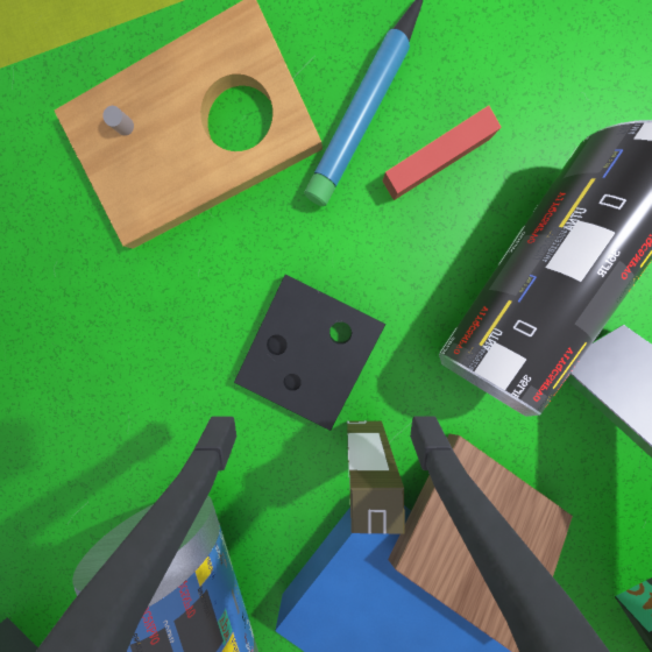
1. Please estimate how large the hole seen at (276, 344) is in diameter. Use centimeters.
1.2
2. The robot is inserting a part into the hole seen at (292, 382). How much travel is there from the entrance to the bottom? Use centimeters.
0.5
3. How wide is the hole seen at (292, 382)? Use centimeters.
1.1
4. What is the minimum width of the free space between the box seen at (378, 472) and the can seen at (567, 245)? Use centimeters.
4.9
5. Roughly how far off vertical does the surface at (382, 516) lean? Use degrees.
90
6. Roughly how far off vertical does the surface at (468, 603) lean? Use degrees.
67
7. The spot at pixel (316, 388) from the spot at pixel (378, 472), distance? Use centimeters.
6.2
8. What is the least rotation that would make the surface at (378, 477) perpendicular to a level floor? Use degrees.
0
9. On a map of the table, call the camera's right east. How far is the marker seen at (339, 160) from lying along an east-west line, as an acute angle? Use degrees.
61
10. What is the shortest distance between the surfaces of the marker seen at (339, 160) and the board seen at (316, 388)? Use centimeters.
4.5
